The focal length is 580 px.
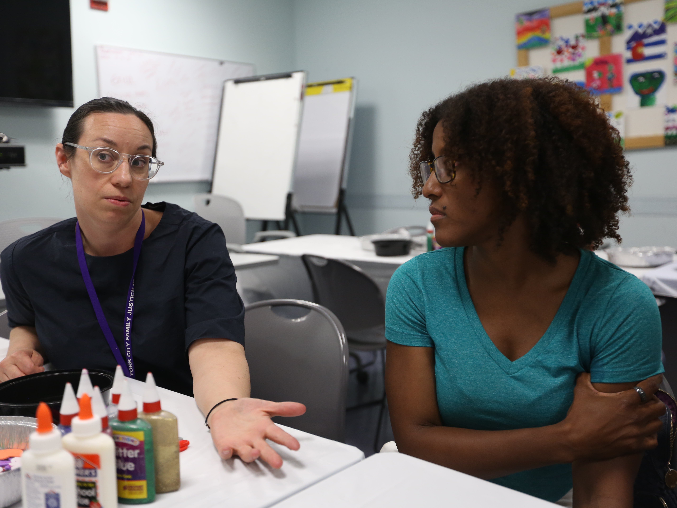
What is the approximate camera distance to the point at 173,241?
1357 millimetres

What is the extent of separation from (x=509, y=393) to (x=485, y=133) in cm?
48

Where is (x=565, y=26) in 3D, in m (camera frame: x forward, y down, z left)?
(4.22, -1.67, -1.66)

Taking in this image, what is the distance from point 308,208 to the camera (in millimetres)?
5447

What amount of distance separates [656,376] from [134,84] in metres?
4.53

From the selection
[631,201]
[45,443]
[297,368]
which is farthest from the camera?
[631,201]

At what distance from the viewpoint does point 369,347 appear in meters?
2.59

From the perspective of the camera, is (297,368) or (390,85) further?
(390,85)

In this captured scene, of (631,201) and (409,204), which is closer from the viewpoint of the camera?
(631,201)

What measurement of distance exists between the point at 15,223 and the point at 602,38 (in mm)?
3920

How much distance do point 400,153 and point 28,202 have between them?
9.93 feet

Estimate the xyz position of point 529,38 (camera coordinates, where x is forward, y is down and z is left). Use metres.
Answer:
(4.35, -1.63, -1.45)

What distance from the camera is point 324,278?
263 cm

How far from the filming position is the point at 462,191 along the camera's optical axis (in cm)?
108

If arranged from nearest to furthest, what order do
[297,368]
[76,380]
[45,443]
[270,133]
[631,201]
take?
[45,443] < [76,380] < [297,368] < [631,201] < [270,133]

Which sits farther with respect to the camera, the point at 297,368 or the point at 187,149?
the point at 187,149

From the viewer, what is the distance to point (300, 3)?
589cm

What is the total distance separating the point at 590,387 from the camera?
1.01m

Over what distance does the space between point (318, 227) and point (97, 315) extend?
14.7ft

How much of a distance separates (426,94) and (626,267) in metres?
2.92

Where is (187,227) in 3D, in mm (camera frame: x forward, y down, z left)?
(1383, -63, 360)

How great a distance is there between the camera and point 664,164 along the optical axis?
3.95m

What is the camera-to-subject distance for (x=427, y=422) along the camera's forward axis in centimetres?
111
